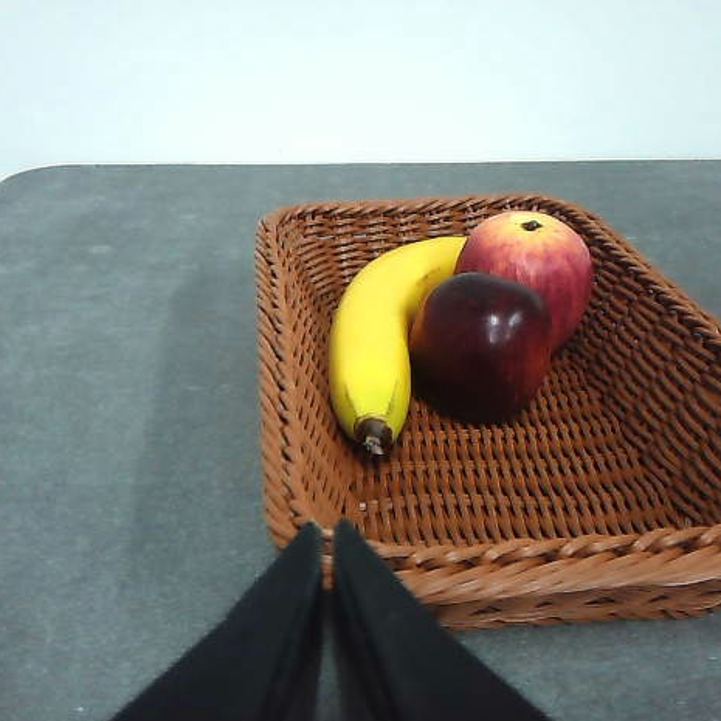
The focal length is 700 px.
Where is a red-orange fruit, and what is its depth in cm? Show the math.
Location: (532, 261)
Edges: (481, 223), (585, 309)
Size in pixels = sqrt((585 - 481)^2 + (309 - 223)^2) = 135 px
Actual size: about 6.7 cm
Distance = focal length * actual size / size in pixels = 700 * 6.7 / 135 = 34.7 cm
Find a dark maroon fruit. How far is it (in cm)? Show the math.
Location: (482, 343)
Edges: (454, 415), (506, 279)
Size in pixels = sqrt((506 - 454)^2 + (415 - 279)^2) = 146 px
Actual size: about 6.5 cm
Distance = focal length * actual size / size in pixels = 700 * 6.5 / 146 = 31.2 cm
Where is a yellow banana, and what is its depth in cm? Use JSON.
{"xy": [377, 332], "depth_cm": 31.7}
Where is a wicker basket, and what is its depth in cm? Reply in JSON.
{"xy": [534, 543], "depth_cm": 19.4}
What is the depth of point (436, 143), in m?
0.71
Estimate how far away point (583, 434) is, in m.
0.32
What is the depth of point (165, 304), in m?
0.45
